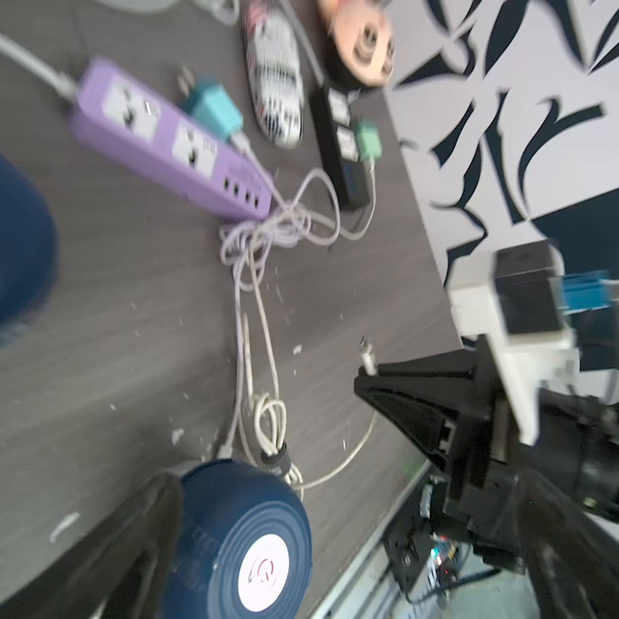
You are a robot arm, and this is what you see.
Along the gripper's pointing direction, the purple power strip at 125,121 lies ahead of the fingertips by 21.7cm.
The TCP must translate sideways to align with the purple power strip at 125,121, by 15.6cm to the left.
